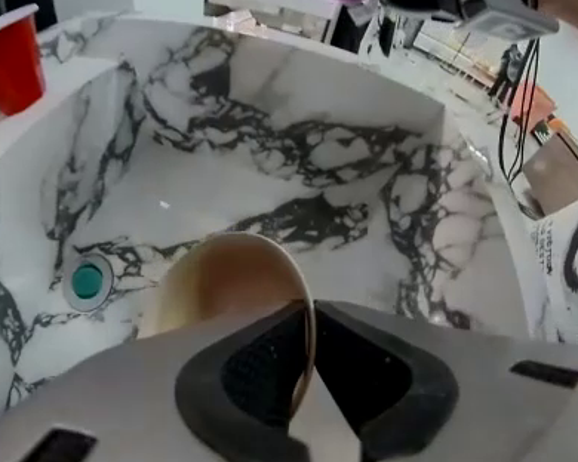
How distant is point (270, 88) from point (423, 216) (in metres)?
0.171

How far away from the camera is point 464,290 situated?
0.100 metres

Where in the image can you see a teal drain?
(86, 282)

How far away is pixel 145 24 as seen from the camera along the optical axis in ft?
0.445

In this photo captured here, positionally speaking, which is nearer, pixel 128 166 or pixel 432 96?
pixel 432 96

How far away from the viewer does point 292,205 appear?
10.37 inches

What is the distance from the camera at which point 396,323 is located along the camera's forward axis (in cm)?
8.2

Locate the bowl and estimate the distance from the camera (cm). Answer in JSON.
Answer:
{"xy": [226, 279], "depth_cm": 13.6}

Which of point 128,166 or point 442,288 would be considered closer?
point 442,288

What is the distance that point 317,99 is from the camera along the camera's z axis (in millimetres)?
175

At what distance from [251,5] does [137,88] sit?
1.758 feet

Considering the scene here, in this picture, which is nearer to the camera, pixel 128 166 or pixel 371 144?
pixel 371 144

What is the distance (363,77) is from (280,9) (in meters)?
0.588

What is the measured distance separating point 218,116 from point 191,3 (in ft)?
1.130

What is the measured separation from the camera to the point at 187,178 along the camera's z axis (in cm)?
25.7

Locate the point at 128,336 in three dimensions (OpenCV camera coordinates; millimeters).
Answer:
(-140, 97, 173)

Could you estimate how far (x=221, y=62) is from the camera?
0.533 feet

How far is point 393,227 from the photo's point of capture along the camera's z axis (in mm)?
199

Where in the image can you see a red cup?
(11, 58)

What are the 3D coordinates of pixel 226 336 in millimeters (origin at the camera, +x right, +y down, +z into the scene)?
(-23, 39, 79)
